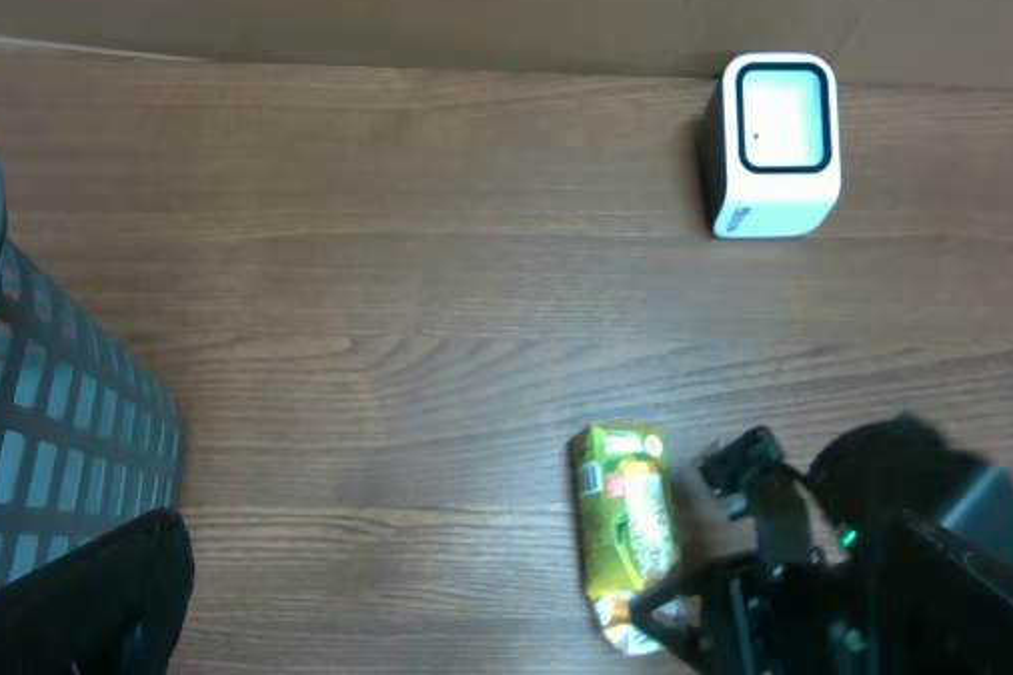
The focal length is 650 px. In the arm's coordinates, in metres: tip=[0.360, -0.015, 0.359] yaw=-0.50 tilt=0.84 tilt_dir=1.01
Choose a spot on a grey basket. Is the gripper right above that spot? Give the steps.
Grey basket: pixel (31, 441)
Where the gripper would land: (478, 568)
Offset right in the picture ≈ -0.185 m
Offset up in the picture ≈ 0.042 m
Picture right, in the arm's axes = (cos(yaw), sin(yaw)) = (cos(-0.50), sin(-0.50)) = (0.878, -0.479)
Picture up, in the arm's axes = (-sin(yaw), cos(yaw)) = (0.479, 0.878)
Move = offset right × picture right + offset up × picture up = -0.185 × (0.878, -0.479) + 0.042 × (0.479, 0.878) = (-0.142, 0.125) m
New position = tip + move = (0.360, -0.015) + (-0.142, 0.125) = (0.218, 0.110) m
Distance to move = √((-0.142)² + 0.125²) = 0.189 m
Lined up (within 0.02 m)? 0.189 ≥ 0.02, so no
